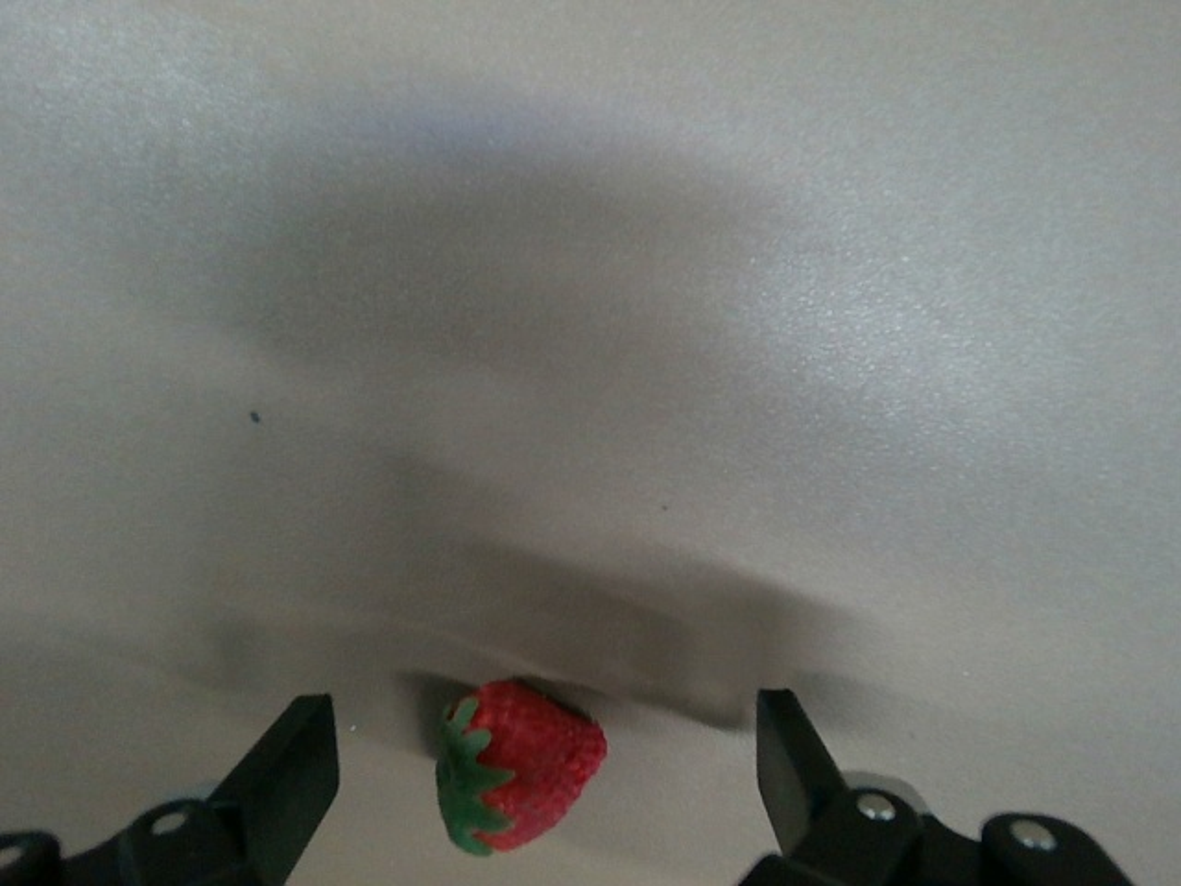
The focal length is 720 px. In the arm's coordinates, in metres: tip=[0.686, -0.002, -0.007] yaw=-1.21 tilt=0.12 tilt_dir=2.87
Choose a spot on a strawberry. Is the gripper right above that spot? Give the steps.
Strawberry: at (519, 761)
Going straight down, the gripper lands at: (547, 705)
Error right in the picture: about -0.002 m
Error up in the picture: about 0.006 m (as if seen from straight overhead; perspective puts the point's pixel below the landing spot)
Picture right, in the arm's axes = (cos(yaw), sin(yaw)) = (cos(-1.21), sin(-1.21)) = (0.353, -0.936)
Picture up, in the arm's axes = (-sin(yaw), cos(yaw)) = (0.936, 0.353)
Move = error right * picture right + error up * picture up = -0.002 * (0.353, -0.936) + 0.006 * (0.936, 0.353) = (0.005, 0.004) m
Goal = tip + move = (0.686, -0.002) + (0.005, 0.004) = (0.691, 0.002) m
Length of the move = sqrt(0.005^2 + 0.004^2) = 0.006 m
Lined up (within 0.02 m)? 0.006 < 0.02, so yes
